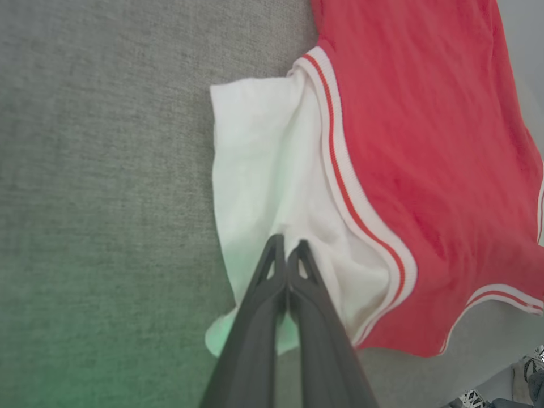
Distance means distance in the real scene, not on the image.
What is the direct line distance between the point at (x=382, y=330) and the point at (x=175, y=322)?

Best guess: 98 mm.

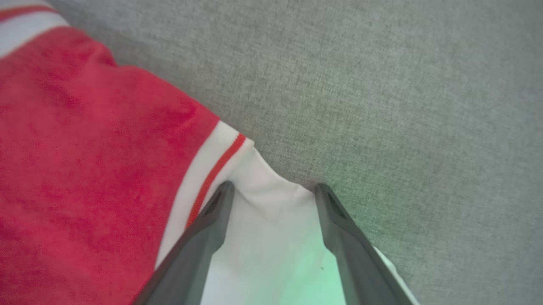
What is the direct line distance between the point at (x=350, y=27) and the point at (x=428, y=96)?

Best guess: 56 mm.

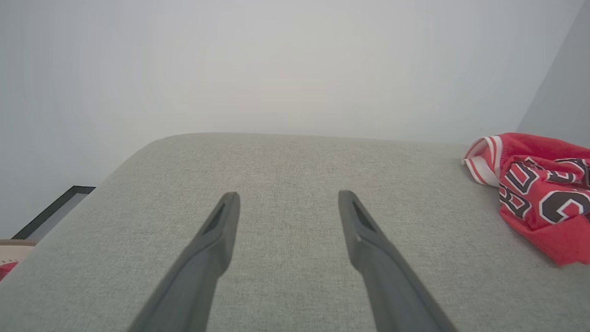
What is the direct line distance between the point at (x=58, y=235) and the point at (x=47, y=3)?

Best guess: 594 mm.

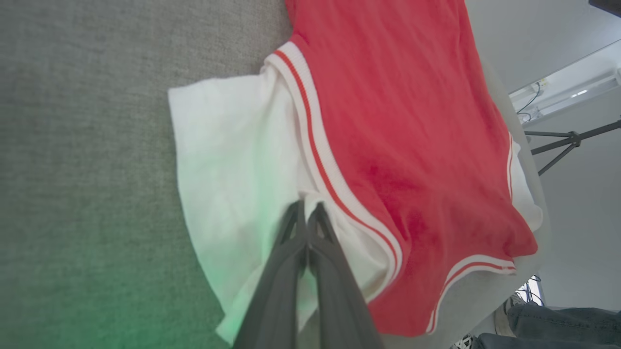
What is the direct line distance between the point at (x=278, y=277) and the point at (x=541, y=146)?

Best guess: 1214 mm.

